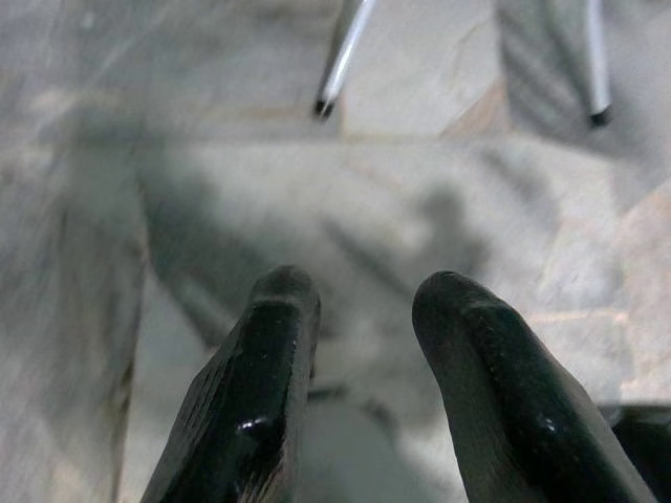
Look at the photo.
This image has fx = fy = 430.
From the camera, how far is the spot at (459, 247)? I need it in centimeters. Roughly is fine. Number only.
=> 68
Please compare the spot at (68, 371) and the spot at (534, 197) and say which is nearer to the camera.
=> spot at (68, 371)
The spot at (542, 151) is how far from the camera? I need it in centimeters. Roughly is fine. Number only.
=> 72
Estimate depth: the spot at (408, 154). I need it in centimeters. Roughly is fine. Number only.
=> 69
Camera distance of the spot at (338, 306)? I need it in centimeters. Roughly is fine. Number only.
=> 65
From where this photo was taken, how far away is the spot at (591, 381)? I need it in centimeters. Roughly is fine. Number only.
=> 69
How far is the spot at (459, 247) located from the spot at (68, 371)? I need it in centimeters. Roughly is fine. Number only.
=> 61
